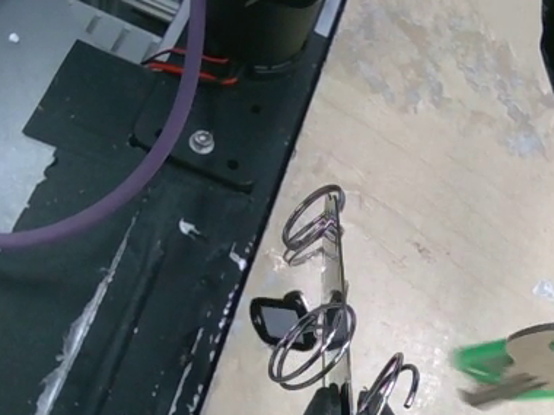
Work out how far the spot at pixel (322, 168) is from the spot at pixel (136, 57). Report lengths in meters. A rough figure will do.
around 0.12 m
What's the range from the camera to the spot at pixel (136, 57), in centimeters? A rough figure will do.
around 37 cm
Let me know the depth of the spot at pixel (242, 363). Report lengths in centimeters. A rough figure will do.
around 32 cm
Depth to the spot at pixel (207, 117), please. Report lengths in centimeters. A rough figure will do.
around 36 cm
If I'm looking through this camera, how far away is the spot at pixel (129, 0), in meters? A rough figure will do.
around 0.39 m
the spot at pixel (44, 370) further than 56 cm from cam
no
